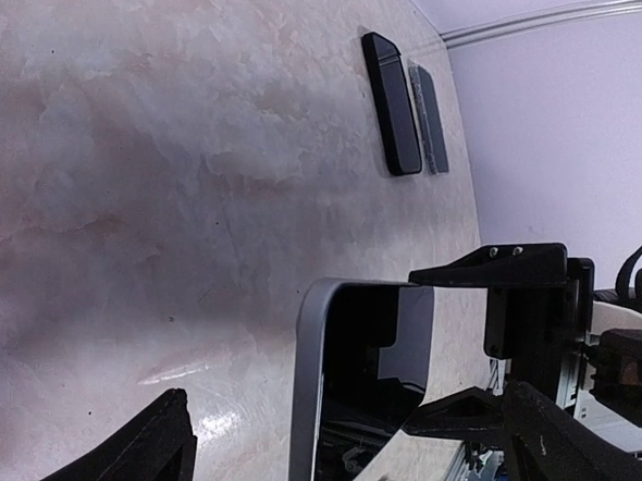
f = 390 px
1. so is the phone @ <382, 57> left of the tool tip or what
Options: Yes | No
No
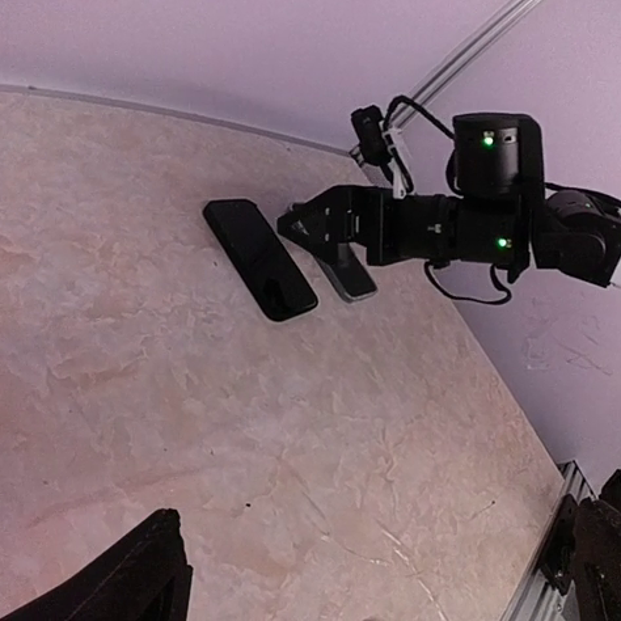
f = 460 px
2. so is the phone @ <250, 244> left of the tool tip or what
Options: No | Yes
Yes
